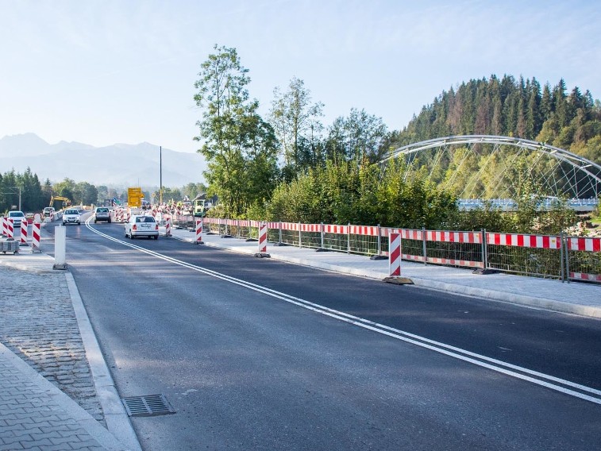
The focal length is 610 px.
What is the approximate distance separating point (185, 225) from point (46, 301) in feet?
135

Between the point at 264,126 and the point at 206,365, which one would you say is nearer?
the point at 206,365

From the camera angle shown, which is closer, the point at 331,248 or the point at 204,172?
the point at 331,248

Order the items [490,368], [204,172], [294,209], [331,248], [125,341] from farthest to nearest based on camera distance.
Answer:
[204,172] > [294,209] > [331,248] > [125,341] > [490,368]

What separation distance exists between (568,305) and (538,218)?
6.83 m

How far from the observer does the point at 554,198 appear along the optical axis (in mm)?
17201

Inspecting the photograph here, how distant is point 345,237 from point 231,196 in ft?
68.8

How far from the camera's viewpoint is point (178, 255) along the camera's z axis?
2468 centimetres

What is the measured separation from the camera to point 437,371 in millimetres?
6851

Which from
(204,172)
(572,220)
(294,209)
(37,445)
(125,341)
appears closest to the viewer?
(37,445)

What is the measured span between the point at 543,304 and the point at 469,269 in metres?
5.65

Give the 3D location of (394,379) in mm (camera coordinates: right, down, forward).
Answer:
(1001, 1642, 6565)

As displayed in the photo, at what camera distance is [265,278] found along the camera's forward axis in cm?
1636

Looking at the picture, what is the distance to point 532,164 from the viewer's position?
769 inches

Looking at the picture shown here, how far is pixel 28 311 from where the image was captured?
10475mm

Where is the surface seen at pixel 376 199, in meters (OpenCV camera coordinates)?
(2.93, -0.99, 23.63)

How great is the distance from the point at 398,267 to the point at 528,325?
5716 millimetres

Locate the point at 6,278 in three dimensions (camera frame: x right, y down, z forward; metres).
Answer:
(-7.38, 1.33, 15.41)

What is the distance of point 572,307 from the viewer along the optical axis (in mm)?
10892

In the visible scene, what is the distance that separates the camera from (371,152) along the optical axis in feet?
251

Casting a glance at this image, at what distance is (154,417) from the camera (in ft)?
17.8

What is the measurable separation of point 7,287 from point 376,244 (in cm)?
1199

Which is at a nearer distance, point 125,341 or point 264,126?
point 125,341
